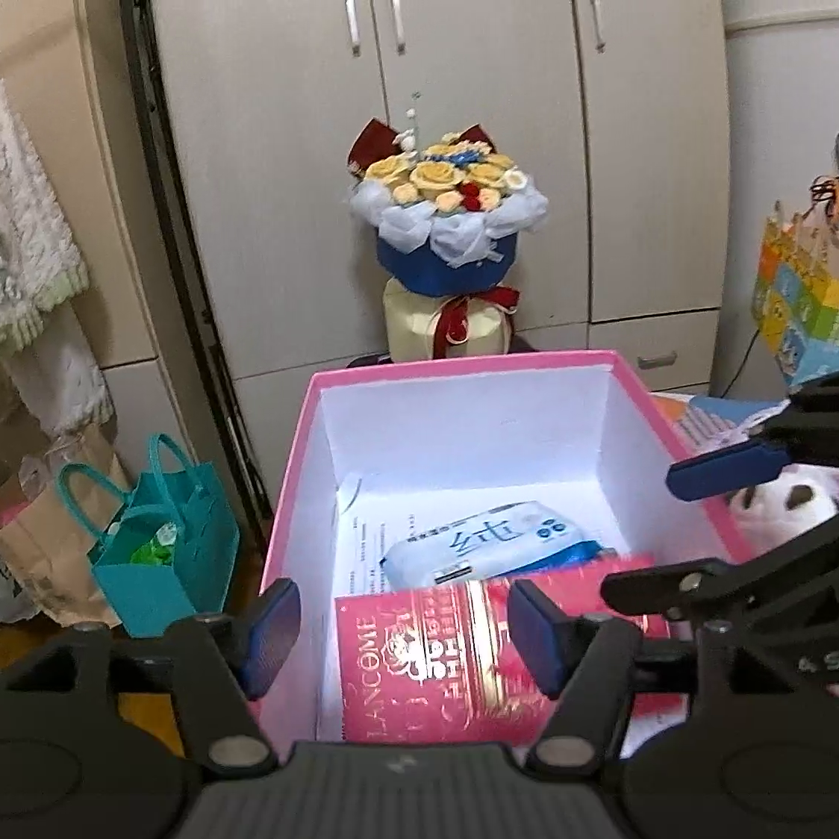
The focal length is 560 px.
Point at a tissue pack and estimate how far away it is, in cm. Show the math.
Location: (490, 549)
Edges: (380, 564), (579, 526)
Span in the image = sqrt((579 - 380)**2 + (564 - 526)**2) = 203 px
True span ~ 12.5 cm
Distance from the camera = focal length * true span / span in the image = 560 * 12.5 / 203 = 34.5 cm
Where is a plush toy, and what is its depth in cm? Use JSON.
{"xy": [781, 504], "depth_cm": 28.1}
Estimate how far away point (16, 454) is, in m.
1.125
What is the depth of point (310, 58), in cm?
72.4
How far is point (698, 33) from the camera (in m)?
0.726
